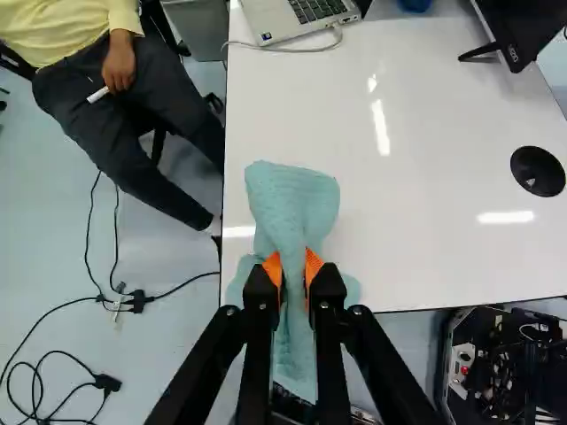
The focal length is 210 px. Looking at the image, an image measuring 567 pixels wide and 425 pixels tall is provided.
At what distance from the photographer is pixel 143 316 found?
105.3 cm

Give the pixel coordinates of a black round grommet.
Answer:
(538, 171)

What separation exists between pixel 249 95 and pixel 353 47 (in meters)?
0.23

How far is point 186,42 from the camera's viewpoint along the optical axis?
1408 mm

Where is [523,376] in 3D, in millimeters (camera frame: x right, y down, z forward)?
(820, 551, 703)

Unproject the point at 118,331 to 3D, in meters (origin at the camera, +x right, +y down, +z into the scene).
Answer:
(-0.864, 0.554, 1.040)

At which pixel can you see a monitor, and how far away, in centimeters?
[509,30], 32.3 centimeters

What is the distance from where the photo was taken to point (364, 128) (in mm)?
354

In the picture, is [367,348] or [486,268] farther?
[486,268]

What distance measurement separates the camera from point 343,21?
42.5cm

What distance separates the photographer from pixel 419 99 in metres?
0.37

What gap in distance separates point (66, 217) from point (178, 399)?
173.8 cm

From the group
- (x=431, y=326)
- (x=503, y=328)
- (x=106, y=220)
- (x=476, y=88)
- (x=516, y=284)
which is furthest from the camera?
(x=106, y=220)

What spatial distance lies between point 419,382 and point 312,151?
109.7 centimetres

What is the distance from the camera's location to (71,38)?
62.0 centimetres

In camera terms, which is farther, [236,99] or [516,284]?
[236,99]

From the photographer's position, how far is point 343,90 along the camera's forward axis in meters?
0.38

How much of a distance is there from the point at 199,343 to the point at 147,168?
813mm

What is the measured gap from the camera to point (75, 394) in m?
0.97

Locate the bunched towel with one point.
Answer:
[292, 204]

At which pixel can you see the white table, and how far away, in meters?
(407,213), 0.307 meters
